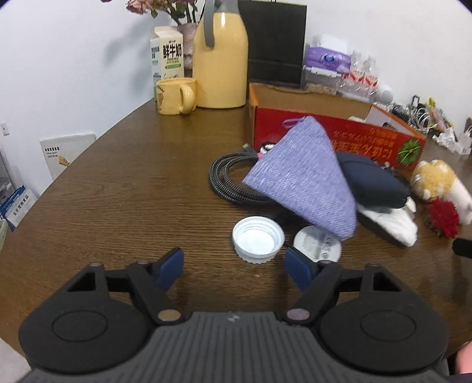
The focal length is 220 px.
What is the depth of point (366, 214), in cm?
19.5
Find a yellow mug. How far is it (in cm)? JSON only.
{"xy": [176, 93], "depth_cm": 43.6}
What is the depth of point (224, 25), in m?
0.39
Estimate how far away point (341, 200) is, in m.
0.17
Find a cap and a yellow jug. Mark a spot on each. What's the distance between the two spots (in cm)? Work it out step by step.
Cap: pixel (258, 237), depth ≈ 17.3 cm
Yellow jug: pixel (220, 41), depth ≈ 40.6 cm
Difference across the image ≈ 38.4 cm
Depth difference = 40.6 − 17.3 = 23.3 cm
Straight-line distance = √(difference across the image² + depth difference²) = √(38.4² + 23.3²) = 44.9 cm
